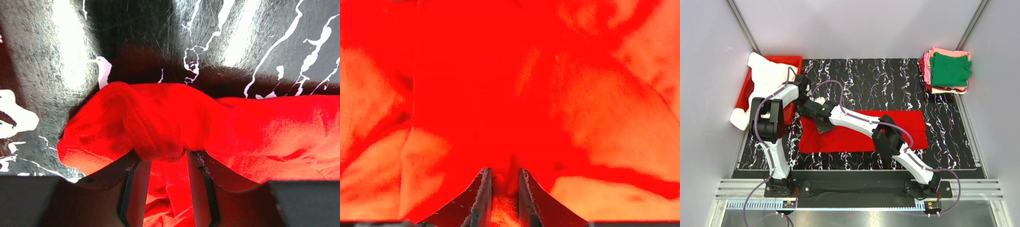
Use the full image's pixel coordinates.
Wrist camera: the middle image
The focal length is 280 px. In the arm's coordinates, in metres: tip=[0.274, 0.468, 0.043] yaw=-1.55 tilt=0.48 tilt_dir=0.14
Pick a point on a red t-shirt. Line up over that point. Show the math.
Red t-shirt: pixel (561, 95)
Spot straight below the gripper: (506, 162)
Gap right in the picture: about 0.031 m
Gap up in the picture: about 0.039 m
Picture right, in the arm's axes = (cos(yaw), sin(yaw)) = (cos(-1.55), sin(-1.55)) = (0.021, -1.000)
Picture up, in the arm's axes = (-sin(yaw), cos(yaw)) = (1.000, 0.021)
Move = gap right * picture right + gap up * picture up = 0.031 * (0.021, -1.000) + 0.039 * (1.000, 0.021) = (0.040, -0.030) m
New position = tip + move = (0.274, 0.468) + (0.040, -0.030) = (0.314, 0.438) m
Length of the move = sqrt(0.040^2 + (-0.030)^2) = 0.050 m
Lined up already (within 0.02 m)? 0.050 >= 0.02, so no
